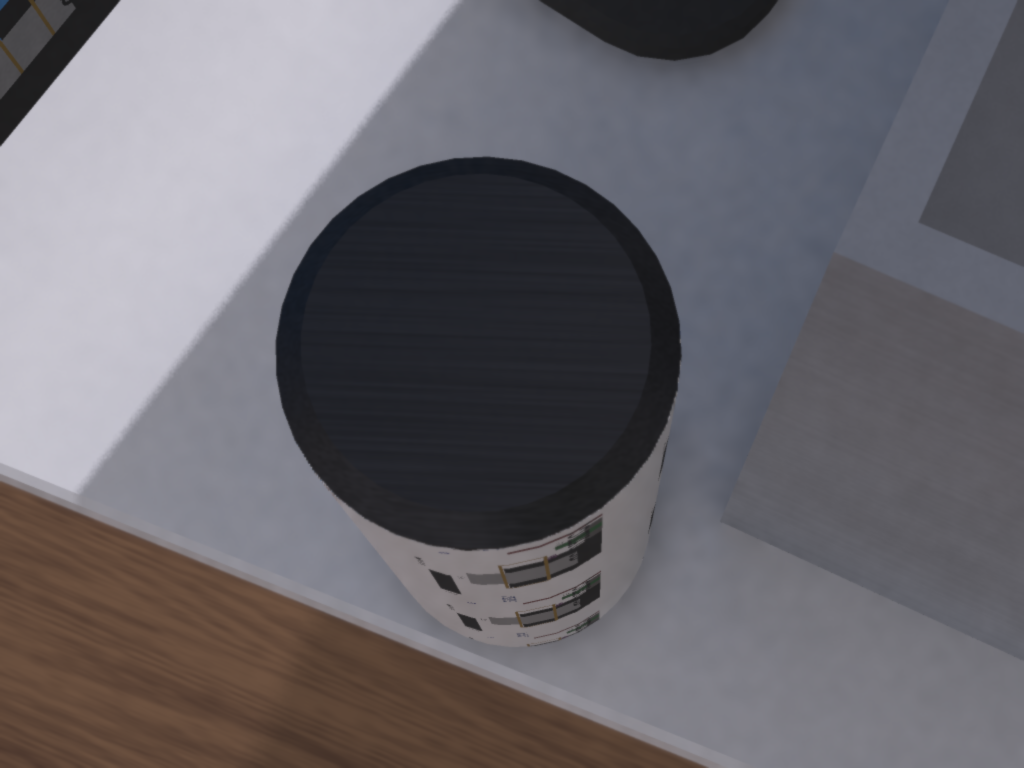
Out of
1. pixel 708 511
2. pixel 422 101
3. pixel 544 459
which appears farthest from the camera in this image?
pixel 422 101

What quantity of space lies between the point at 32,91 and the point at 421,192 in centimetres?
10.1

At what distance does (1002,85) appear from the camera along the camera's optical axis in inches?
14.40

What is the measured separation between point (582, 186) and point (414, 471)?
0.04 meters

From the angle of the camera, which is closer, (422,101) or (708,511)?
(708,511)

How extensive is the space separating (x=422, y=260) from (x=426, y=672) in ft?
3.01

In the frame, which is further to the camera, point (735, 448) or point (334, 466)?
point (735, 448)

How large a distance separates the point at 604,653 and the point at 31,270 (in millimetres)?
146

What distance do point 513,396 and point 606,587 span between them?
3.58 inches

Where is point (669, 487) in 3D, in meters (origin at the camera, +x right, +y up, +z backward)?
(0.032, -0.021, -0.351)

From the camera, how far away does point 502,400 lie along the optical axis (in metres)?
0.22

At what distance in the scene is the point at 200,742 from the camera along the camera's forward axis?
1.11m

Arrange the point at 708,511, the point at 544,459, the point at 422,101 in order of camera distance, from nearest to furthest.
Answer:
1. the point at 544,459
2. the point at 708,511
3. the point at 422,101

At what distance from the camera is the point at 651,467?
0.23 meters

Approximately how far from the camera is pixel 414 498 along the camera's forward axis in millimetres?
216

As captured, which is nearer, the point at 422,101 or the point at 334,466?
the point at 334,466

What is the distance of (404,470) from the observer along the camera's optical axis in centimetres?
21.7

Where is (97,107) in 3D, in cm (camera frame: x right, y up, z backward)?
(-9.1, 6.0, -37.7)

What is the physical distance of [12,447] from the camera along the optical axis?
0.36 metres

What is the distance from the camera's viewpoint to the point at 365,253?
22.4 cm

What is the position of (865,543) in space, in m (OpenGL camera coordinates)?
(0.063, -0.028, -0.307)

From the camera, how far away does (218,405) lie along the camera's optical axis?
0.36 metres

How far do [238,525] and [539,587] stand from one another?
111 mm
